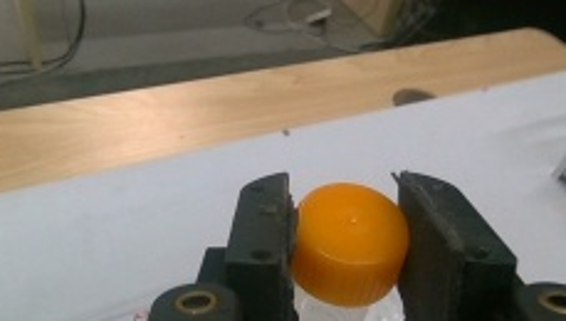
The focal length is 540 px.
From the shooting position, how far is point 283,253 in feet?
0.269

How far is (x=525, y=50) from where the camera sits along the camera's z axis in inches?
22.94

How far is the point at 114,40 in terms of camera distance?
1704 millimetres

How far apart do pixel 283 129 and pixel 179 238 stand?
149 mm

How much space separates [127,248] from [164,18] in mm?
1677

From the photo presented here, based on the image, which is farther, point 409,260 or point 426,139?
point 426,139

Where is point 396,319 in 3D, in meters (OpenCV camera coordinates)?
(0.043, 0.060, 0.196)

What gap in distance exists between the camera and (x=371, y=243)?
0.320 ft

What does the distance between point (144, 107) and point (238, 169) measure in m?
0.110

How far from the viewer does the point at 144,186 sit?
1.065 feet

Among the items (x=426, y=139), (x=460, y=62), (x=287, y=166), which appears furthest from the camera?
(x=460, y=62)

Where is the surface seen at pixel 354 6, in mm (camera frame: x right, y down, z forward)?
(275, -585, 2110)

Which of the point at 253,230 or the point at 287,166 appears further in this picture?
the point at 287,166

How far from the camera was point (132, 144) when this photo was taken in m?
0.380

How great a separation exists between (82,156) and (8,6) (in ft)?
5.438

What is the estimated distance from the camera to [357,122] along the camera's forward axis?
40.6 cm

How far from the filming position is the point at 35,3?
5.754 ft
